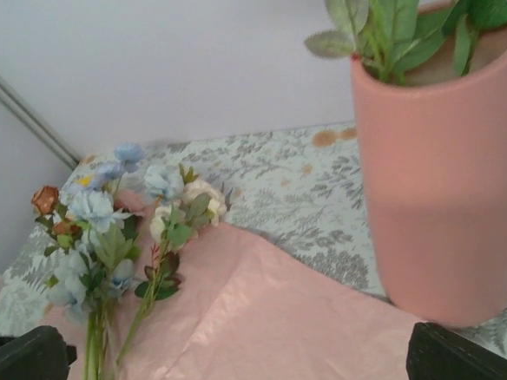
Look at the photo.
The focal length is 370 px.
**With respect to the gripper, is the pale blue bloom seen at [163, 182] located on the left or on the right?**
left

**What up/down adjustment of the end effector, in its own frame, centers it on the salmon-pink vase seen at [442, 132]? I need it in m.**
0.026 m up in the tool frame.

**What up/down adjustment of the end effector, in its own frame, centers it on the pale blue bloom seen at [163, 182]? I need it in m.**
It's 0.117 m down.

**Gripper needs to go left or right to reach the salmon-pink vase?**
My answer: right.

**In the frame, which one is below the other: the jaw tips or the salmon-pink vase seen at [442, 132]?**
The jaw tips appear below the salmon-pink vase seen at [442, 132] in the frame.

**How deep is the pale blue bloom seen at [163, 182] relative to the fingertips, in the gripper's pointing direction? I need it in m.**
0.418 m ahead.

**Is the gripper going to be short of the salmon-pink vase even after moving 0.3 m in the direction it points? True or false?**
False.

